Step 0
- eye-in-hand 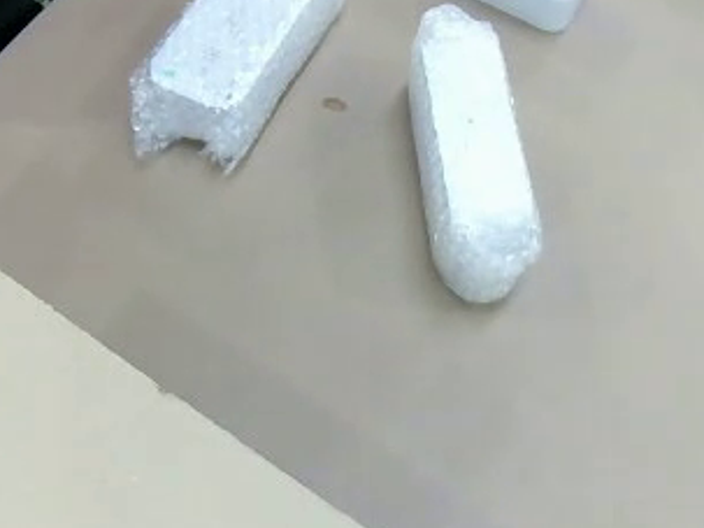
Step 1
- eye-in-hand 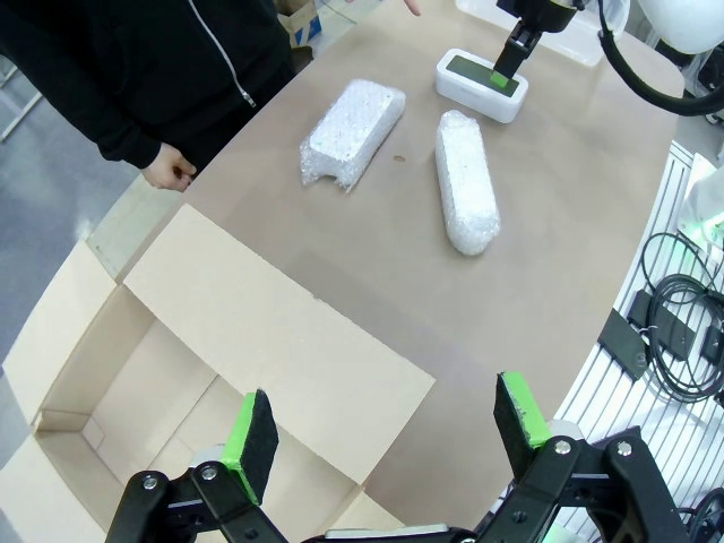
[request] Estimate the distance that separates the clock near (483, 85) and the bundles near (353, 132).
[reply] 20.9cm
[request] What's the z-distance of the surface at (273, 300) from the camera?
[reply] 39.9cm
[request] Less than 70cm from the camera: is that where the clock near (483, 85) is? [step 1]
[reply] Yes
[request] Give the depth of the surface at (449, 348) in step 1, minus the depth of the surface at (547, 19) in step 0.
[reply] -11.7cm
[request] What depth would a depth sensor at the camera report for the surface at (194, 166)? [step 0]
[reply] 55.3cm
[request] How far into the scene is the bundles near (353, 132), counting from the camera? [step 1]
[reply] 51.7cm
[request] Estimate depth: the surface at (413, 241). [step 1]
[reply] 51.9cm
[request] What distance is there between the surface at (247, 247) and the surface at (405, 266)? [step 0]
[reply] 10.1cm
